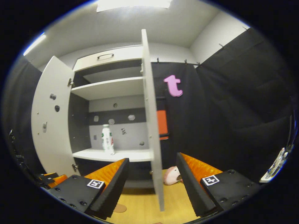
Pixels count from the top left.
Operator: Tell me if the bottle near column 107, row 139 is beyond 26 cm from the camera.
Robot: Yep.
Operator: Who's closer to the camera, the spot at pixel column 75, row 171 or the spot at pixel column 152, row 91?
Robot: The spot at pixel column 152, row 91.
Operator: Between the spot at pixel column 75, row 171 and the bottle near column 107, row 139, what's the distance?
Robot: About 34.5 cm.
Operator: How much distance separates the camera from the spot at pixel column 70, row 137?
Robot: About 45.6 cm.
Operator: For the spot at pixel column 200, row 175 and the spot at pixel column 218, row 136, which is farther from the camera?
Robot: The spot at pixel column 218, row 136.
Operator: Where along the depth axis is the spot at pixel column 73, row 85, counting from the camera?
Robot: About 50.4 cm.
